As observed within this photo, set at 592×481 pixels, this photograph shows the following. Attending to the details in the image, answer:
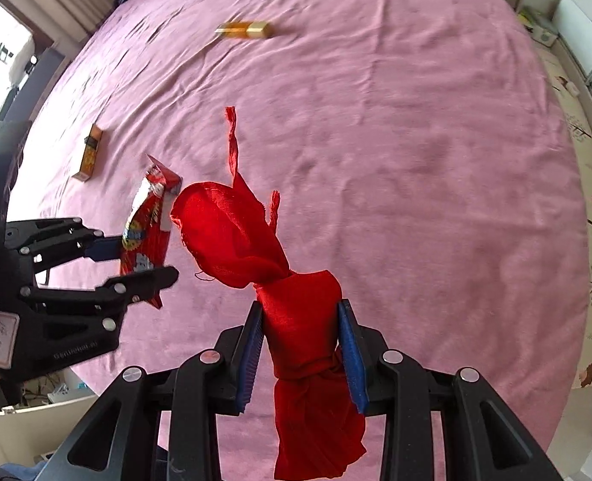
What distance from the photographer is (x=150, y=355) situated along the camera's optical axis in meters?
0.291

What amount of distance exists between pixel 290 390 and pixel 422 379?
0.195 feet

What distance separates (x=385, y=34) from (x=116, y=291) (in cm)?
47.9

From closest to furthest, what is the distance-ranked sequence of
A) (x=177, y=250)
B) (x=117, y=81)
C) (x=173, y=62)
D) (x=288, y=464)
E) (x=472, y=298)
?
(x=288, y=464) → (x=472, y=298) → (x=177, y=250) → (x=173, y=62) → (x=117, y=81)

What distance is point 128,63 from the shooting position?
0.491 metres

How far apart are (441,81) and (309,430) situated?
408 mm

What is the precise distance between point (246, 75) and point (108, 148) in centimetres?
31.0

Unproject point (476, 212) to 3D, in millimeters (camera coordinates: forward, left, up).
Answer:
(237, -197, 31)

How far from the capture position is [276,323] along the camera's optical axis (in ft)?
0.343

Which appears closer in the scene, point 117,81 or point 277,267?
point 277,267

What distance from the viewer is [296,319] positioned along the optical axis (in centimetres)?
10.3

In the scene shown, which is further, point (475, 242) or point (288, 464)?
point (475, 242)

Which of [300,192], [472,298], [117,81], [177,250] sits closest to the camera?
[472,298]

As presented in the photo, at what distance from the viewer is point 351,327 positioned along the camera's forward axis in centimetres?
9.3

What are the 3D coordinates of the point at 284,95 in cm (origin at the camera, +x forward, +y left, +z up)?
(32.6, 1.6, 20.1)

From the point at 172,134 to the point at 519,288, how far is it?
51.8 centimetres

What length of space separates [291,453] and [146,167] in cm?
41.6

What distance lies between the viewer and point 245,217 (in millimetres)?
116

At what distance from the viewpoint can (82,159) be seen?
0.375 meters

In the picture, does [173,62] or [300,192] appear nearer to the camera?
[300,192]

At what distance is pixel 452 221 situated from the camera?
0.792 ft

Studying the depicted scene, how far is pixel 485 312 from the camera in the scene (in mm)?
212

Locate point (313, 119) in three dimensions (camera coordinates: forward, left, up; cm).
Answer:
(30.6, -2.1, 15.3)
